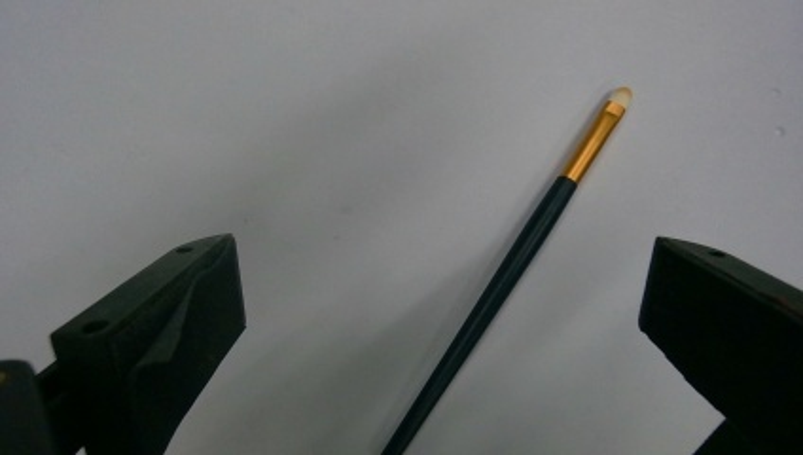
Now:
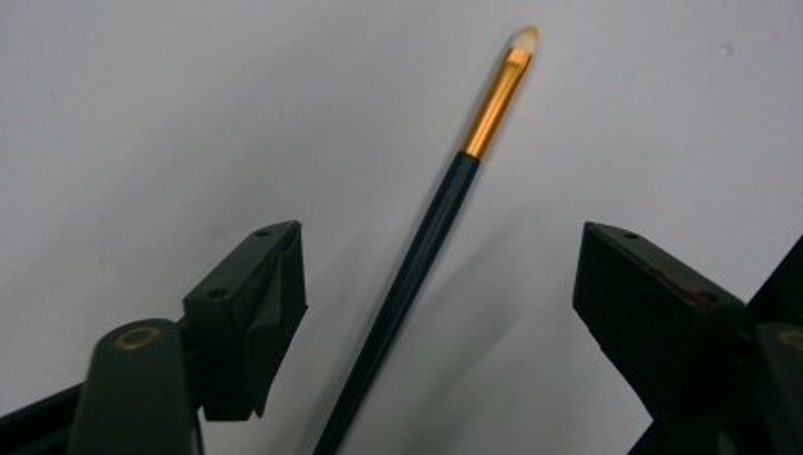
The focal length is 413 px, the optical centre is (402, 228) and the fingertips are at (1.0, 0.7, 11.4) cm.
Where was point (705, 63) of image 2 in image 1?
[763, 139]
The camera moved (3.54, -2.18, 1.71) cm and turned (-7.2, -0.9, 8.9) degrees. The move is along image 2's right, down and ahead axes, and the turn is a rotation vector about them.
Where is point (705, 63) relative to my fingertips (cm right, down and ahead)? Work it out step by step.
In image 1: (763, 139)
Lens distortion: small
Corrected for the turn = (763, 139) rotated by (7.2, 0.9, -8.9) degrees = (768, 22)
Parallax in x = 768 - 705 = 63 px
Pixels from centre = 768 - 402 = 366 px
Depth = (focal length * move right - pixels from centre * move ahead) / parallax = (413 * 3.54 - 366 * 1.71) / 63 = (1462.02 - 625.86) / 63 = 836.16 / 63 = 13.3 cm
Right of the camera = (x - centre x) * depth / focal length = (705 - 402) * 13.3 / 413 = 9.8 cm
Down from the camera = (y - centre y) * depth / focal length = (63 - 228) * 13.3 / 413 = -5.3 cm
Offset = (right, down, depth) - fingertips = (9.8, -5.3, 13.3) - (1.0, 0.7, 11.4) = (8.8, -6.0, 1.9) cm
If I closed now, would that point be between the fingertips? no
